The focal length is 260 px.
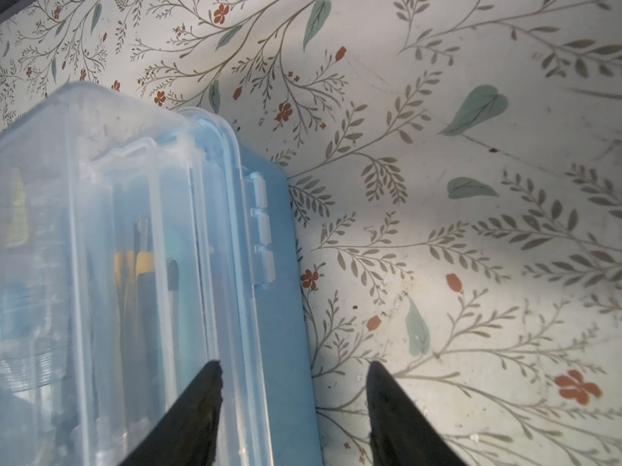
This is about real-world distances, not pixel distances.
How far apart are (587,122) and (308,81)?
15.0 centimetres

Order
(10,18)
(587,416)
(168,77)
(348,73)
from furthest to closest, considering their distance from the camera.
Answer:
(10,18)
(168,77)
(348,73)
(587,416)

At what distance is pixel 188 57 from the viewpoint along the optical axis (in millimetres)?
224

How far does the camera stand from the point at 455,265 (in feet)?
0.491

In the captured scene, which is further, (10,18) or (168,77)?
(10,18)

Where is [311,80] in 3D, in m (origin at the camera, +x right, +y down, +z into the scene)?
(0.000, -0.099, 0.181)

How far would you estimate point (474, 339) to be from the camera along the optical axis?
0.146m

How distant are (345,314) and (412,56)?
15.3 centimetres

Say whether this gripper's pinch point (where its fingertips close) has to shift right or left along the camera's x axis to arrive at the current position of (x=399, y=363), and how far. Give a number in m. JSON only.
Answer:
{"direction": "right", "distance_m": 0.059}

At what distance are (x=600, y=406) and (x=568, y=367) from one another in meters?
0.017

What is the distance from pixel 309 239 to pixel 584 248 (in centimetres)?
13.8

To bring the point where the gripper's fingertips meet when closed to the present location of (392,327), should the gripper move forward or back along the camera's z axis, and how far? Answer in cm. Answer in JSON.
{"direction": "forward", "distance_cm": 6.7}

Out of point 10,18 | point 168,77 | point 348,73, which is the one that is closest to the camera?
point 348,73

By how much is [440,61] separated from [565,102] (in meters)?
0.062

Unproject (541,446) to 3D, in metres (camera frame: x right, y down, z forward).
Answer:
(0.111, 0.096, 0.137)

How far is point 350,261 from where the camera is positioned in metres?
0.171

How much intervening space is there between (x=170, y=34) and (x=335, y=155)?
0.202 meters

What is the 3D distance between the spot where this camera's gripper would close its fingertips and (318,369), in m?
0.093

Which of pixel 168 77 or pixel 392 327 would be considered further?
pixel 168 77

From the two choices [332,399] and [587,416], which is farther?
[332,399]

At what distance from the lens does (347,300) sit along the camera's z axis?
0.172 metres

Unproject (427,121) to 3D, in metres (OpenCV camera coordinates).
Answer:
(0.066, -0.060, 0.154)

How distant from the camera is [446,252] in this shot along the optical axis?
0.496 ft

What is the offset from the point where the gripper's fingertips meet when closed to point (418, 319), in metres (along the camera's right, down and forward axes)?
(0.069, -0.002, 0.061)

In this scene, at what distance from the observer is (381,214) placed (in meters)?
0.164

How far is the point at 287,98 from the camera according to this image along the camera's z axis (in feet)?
0.615

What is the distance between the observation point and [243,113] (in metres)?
0.202
